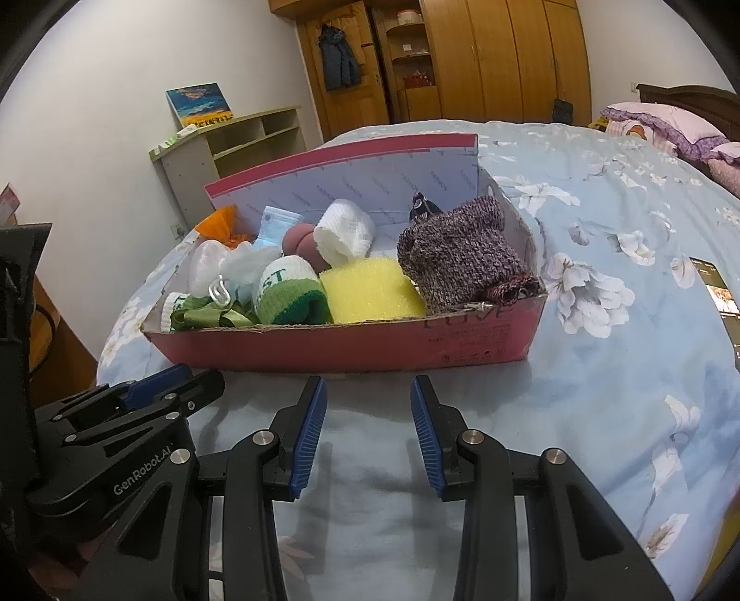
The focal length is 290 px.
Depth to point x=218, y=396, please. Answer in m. Roughly 0.153 m from the viewpoint.
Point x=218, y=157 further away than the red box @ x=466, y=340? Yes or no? Yes.
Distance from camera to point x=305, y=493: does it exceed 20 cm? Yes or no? No.
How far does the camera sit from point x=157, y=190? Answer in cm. Approximately 109.1 cm.
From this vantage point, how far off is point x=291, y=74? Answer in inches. About 84.2 in from the camera.
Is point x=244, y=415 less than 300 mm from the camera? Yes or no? Yes.
